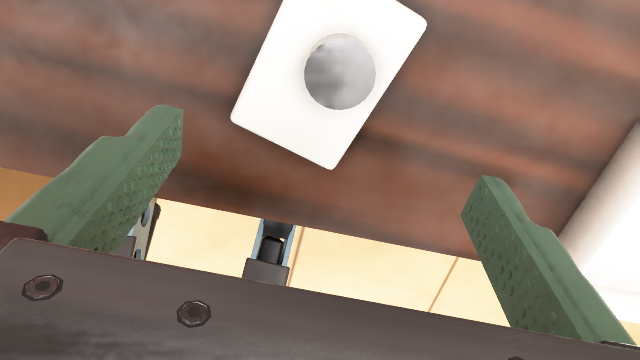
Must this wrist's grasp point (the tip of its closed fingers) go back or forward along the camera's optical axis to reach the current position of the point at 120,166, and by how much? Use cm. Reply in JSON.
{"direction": "back", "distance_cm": 4.7}

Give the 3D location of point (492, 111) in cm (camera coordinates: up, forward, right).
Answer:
(4.0, 23.8, 10.1)

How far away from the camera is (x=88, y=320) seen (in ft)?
0.174

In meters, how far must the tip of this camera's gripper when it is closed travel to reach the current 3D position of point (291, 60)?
0.086

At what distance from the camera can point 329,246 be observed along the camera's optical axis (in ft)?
4.195

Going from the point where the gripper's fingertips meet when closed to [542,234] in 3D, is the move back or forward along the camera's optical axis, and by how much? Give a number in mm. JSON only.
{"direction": "back", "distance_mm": 30}

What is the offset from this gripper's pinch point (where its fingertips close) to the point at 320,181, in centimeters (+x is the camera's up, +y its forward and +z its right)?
(-0.7, 11.3, -0.4)

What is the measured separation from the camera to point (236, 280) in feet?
0.212

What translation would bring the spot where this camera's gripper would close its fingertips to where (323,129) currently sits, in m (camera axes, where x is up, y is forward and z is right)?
(0.024, 0.081, -0.002)

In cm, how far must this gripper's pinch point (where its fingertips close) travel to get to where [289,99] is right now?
8.5

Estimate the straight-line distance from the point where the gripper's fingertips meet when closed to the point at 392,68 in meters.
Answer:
0.089

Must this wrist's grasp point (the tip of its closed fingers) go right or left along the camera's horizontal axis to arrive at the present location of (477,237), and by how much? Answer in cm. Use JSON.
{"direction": "right", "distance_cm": 5.2}

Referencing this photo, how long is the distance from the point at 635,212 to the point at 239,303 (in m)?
0.303

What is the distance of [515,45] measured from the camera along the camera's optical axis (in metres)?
0.218

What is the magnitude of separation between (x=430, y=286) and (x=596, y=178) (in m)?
1.171

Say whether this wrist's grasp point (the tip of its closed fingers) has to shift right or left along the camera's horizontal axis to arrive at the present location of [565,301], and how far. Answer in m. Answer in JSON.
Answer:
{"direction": "right", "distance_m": 0.056}

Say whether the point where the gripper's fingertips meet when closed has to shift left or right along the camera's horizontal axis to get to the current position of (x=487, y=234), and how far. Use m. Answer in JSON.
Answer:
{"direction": "right", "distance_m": 0.053}

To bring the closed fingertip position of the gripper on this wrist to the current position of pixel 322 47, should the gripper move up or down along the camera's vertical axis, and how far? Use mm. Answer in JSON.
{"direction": "up", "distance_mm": 59}

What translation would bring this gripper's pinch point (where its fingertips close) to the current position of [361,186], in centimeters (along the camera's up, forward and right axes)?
(-1.0, 11.4, 2.3)

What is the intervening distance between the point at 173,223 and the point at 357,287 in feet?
2.079
